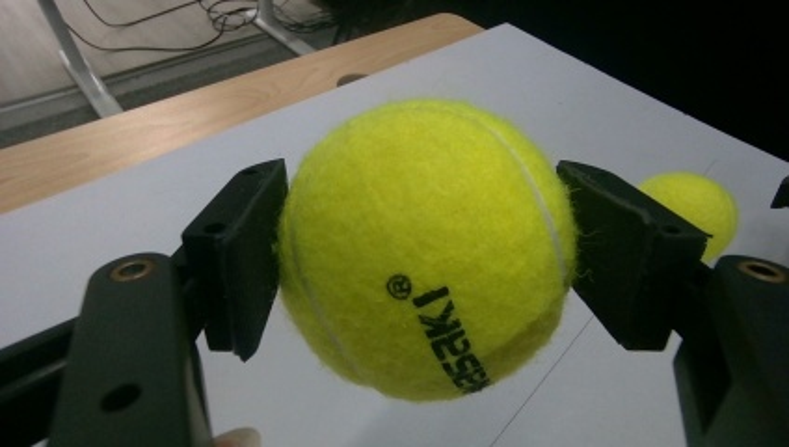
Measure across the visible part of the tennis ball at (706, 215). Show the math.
True size ≈ 5.5 cm
Edges: (670, 174), (729, 241)
Size in the image = √((729 - 670)² + (241 - 174)²) = 89 px
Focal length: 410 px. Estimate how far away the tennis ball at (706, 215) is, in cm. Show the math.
Depth = focal length · true size / size in the image = 410 · 5.5 / 89 = 25.3 cm
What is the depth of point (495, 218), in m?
0.08
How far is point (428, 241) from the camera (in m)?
0.08
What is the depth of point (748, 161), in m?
0.40
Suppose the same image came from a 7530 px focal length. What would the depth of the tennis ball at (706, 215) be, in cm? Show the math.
Depth = focal length · true size / size in the image = 7530 · 5.5 / 89 = 465.3 cm
